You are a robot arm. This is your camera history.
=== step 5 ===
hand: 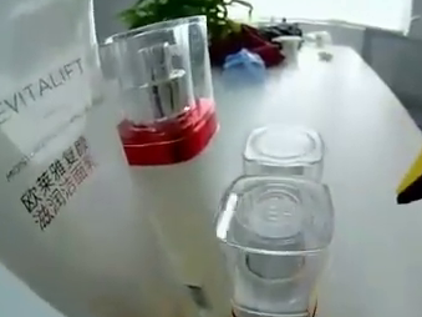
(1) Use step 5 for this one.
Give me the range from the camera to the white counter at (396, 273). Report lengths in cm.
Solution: 14.7 centimetres
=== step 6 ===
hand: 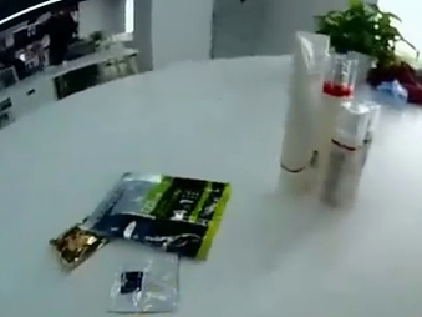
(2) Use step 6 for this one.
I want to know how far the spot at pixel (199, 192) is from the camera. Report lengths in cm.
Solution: 31.6 centimetres
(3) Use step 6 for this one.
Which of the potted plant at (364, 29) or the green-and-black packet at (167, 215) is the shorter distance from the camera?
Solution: the green-and-black packet
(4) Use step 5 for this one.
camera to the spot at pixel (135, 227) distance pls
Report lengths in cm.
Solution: 7.5 centimetres
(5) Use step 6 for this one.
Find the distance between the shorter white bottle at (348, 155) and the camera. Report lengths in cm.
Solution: 24.2 centimetres
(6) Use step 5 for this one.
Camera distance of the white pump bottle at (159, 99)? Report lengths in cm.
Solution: 9.0 centimetres
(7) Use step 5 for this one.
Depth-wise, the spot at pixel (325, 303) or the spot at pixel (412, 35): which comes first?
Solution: the spot at pixel (325, 303)
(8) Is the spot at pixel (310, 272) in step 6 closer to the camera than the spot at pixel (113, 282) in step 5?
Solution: no
